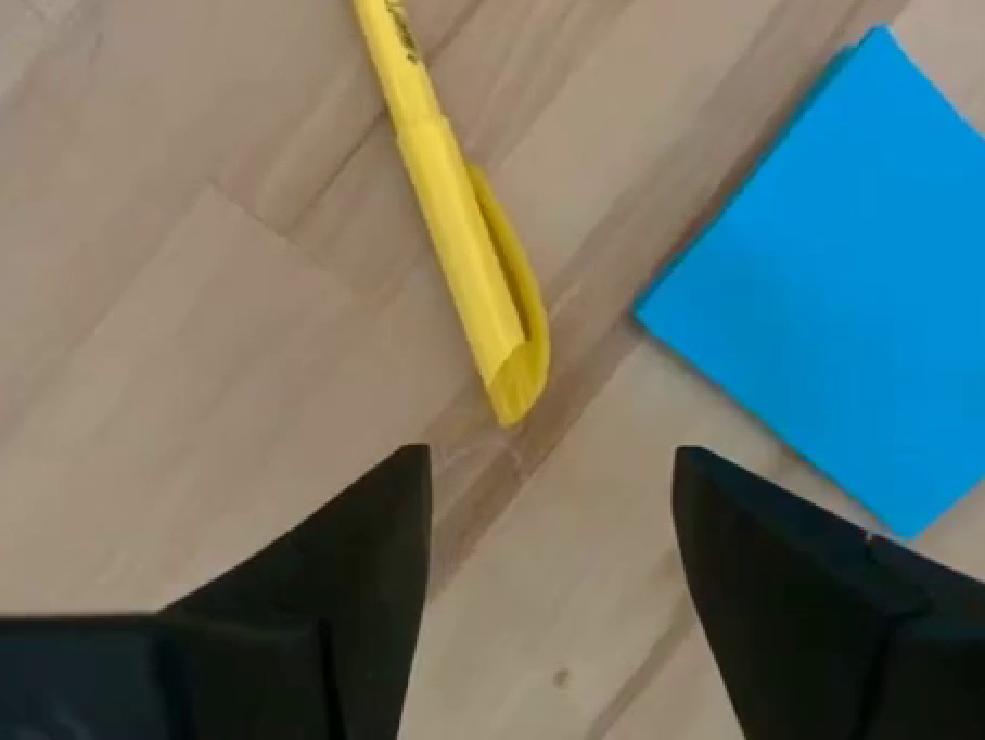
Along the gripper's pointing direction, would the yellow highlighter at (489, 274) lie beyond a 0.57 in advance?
yes
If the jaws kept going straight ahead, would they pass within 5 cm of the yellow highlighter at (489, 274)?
yes
